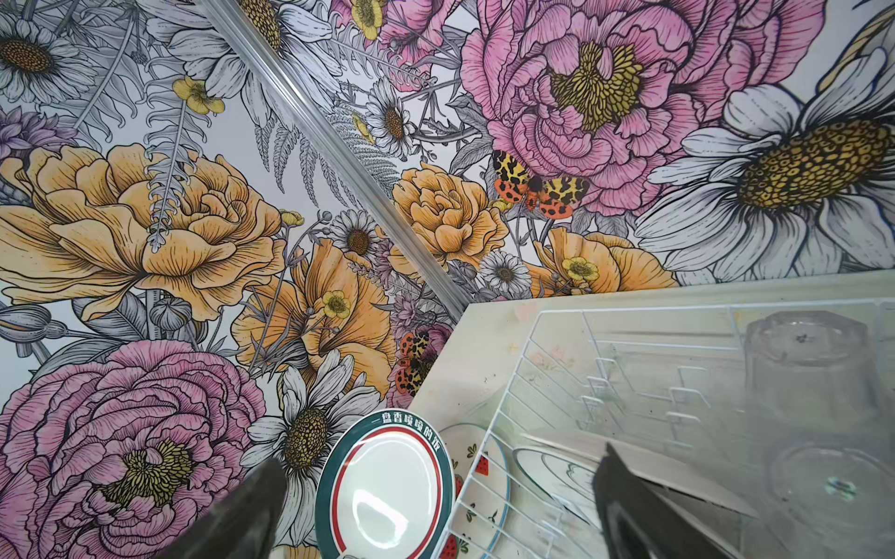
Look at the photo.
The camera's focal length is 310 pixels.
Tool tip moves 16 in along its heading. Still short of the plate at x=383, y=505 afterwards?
No.
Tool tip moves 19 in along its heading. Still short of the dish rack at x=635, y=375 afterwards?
No.
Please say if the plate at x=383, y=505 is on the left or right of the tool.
Left.
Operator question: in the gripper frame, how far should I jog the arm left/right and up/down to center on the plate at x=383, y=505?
Left by 2.7 in, down by 13.2 in.
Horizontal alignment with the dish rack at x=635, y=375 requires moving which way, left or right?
Right.
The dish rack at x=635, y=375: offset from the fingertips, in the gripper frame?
Right by 10.6 in, down by 7.5 in, forward by 10.5 in.
